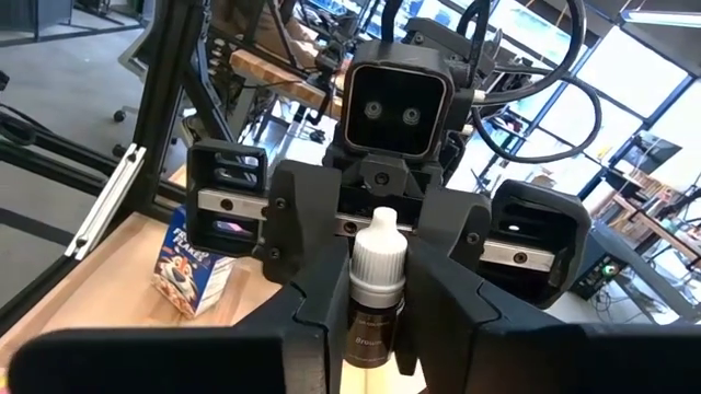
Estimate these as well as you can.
Input: How much farther than the spot at (405,348) is the spot at (615,146) from the camera?
Output: Relative to the camera, the spot at (615,146) is deeper than the spot at (405,348) by 3.85 m.
Input: How much distance separates the camera from the spot at (674,48)?
Output: Looking through the camera, the spot at (674,48) is about 3.49 m away.
Input: Pick the farther one: the spot at (227,293) or the spot at (256,31).
Output: Between the spot at (227,293) and the spot at (256,31), the more distant from the lens is the spot at (256,31).
Input: Between the spot at (405,348) and the spot at (615,146), what's the distance?
Output: The spot at (405,348) and the spot at (615,146) are 4.88 m apart.
Input: How much distance separates the camera from the spot at (418,174)?
Output: The z-distance from the camera to the spot at (418,174) is 0.18 m.
